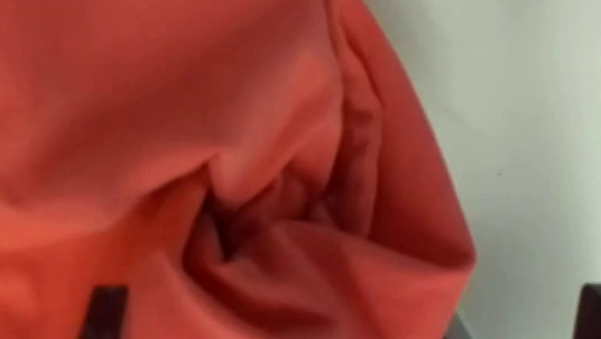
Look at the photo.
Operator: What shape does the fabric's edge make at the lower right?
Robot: It comes to a blunt, pointed corner.
Operator: Measure the red sweatshirt located at (16, 63) to the surface at (544, 320), straight line. Report lengths in inches. Tell me briefly.
Robot: Around 11.7 inches.
Operator: How do the surface at (243, 148) and the surface at (404, 47) compare, which is closer to the camera? Answer in a sentence.
Robot: That's the surface at (243, 148).
Operator: From where this photo was taken, how far away is the red sweatshirt located at (16, 63)? Report lengths in inches. Tell me briefly.
Robot: Maybe 7.0 inches.
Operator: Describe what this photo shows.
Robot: A crumpled piece of fabric in a red or coral colour fills most of the view, with deep folds near the middle. It lies on a plain, pale surface that shows on the right. Two dark tips, likely the gripper's fingers, poke in near the bottom left and bottom right.
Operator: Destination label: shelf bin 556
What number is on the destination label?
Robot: Bin 556
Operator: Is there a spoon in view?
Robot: No, there is no spoon in view.
